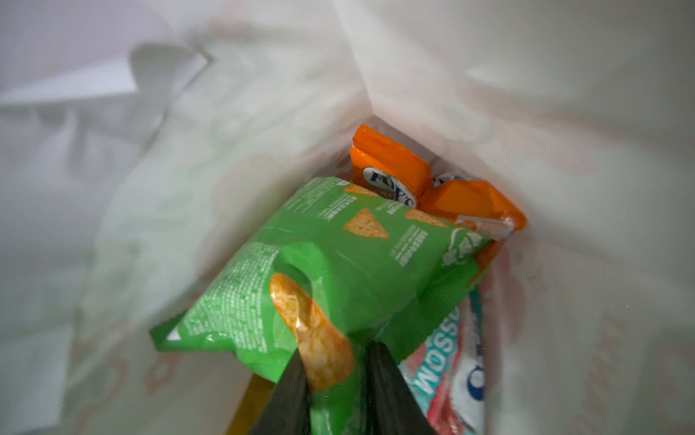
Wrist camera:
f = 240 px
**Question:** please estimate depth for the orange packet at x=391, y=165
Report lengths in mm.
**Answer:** 139 mm

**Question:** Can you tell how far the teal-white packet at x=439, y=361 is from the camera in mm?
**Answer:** 119 mm

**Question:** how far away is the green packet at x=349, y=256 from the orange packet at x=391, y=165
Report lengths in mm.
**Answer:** 70 mm

